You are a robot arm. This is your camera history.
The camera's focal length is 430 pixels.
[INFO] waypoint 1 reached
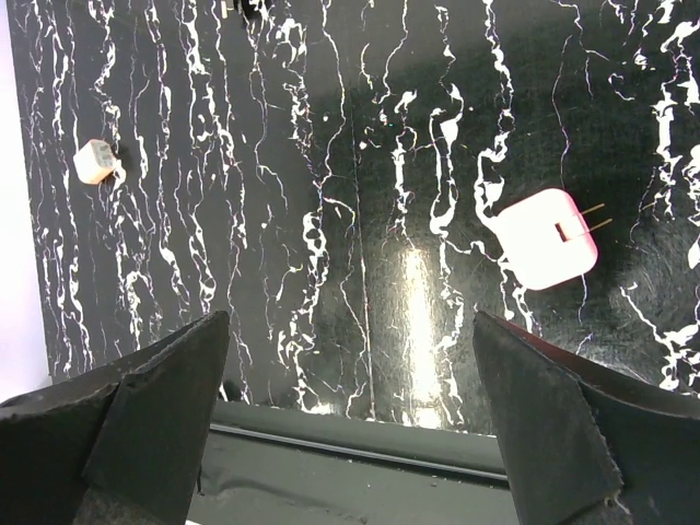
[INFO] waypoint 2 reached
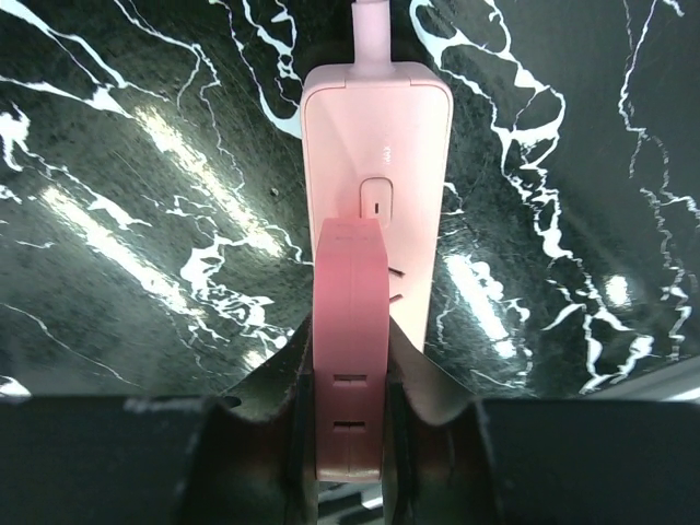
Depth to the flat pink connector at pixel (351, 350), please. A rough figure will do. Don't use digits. Ten centimetres.
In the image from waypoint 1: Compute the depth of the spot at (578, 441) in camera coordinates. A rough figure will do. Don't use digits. Eight centimetres.
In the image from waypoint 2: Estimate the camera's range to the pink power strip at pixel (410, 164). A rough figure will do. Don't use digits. Thirteen centimetres.
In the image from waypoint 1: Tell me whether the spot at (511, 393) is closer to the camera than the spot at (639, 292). Yep.
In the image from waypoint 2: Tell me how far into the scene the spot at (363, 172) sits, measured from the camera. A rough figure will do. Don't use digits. Thirteen centimetres.
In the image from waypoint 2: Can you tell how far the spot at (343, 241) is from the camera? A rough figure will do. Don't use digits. Eleven centimetres.
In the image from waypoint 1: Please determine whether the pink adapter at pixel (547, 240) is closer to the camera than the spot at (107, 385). Nope.
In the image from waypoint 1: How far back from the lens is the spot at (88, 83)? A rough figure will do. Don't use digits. Fifty-eight centimetres.
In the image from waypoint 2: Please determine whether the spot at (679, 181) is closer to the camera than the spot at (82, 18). Nope.
